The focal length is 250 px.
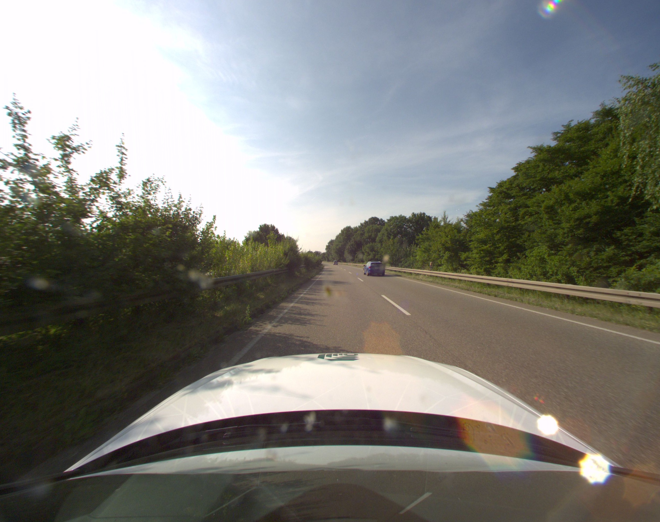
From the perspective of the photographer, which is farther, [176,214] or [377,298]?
[377,298]

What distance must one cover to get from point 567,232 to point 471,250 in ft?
23.9

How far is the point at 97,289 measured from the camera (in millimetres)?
3266

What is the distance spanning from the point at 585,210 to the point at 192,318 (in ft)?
46.5

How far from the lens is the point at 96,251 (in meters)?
3.07

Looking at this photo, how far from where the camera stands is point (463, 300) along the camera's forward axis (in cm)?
918

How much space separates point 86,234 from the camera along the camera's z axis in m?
3.25

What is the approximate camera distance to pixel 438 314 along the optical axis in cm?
680

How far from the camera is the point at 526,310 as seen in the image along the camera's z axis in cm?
707

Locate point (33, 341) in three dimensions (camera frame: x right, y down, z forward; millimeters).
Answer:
(-3409, 912, 2797)

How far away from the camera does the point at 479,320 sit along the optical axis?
6122 mm

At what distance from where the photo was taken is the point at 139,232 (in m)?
4.15

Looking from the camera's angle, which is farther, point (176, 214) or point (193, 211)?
point (193, 211)

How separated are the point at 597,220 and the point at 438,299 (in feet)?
22.2

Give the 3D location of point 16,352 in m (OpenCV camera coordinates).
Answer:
(-3.50, 1.00, 2.71)

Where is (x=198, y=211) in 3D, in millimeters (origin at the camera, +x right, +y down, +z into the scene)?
(-3212, -1113, 5836)

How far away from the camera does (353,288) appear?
13.5m

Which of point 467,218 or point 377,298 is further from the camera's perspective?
point 467,218

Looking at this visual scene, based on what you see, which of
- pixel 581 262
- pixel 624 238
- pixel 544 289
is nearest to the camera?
pixel 544 289

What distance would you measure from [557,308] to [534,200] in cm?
1263

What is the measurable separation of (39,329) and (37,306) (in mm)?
465

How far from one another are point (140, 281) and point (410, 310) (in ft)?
21.1

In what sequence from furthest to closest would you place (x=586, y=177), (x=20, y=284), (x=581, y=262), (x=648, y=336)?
1. (x=586, y=177)
2. (x=581, y=262)
3. (x=648, y=336)
4. (x=20, y=284)
